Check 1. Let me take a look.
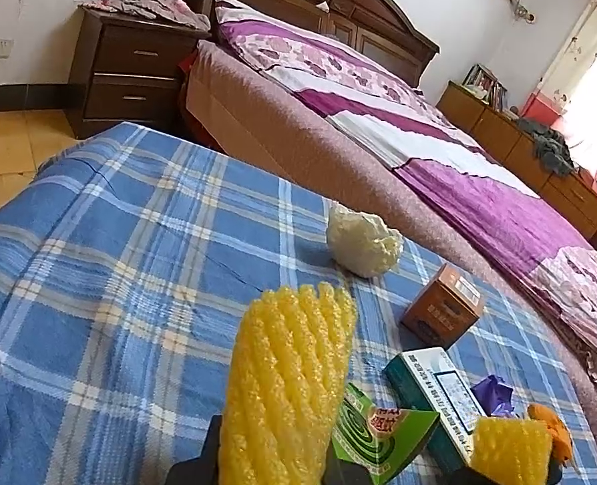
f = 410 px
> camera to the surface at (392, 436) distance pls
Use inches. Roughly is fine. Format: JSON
{"result_in": 8}
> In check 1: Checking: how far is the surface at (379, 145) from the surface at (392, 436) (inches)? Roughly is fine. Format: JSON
{"result_in": 40}
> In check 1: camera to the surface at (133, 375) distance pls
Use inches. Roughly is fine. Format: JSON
{"result_in": 7}
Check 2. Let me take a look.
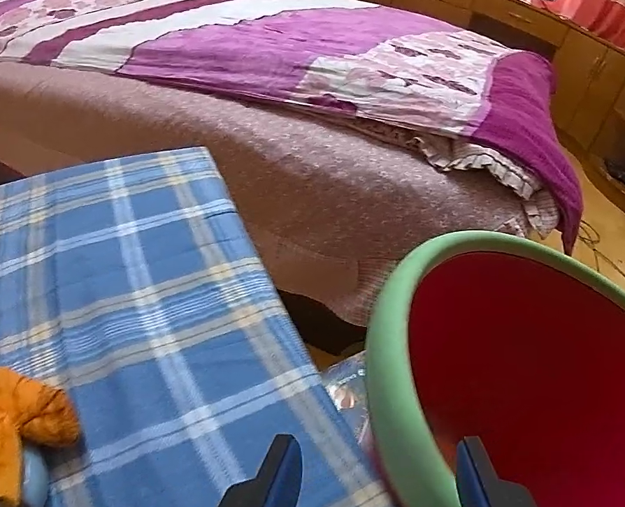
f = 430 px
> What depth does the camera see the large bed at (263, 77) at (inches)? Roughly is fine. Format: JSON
{"result_in": 28}
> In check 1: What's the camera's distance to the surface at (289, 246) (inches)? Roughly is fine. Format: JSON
{"result_in": 13}
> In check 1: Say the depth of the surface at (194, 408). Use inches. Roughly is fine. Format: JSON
{"result_in": 7}
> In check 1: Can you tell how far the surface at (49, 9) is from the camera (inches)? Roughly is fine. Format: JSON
{"result_in": 50}
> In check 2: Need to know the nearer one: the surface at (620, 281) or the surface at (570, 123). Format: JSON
{"result": "surface at (620, 281)"}
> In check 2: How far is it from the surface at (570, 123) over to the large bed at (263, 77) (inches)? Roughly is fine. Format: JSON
{"result_in": 93}
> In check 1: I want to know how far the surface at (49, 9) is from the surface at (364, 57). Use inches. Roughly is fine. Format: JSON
{"result_in": 68}
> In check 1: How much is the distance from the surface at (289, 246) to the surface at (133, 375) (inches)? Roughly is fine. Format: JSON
{"result_in": 7}
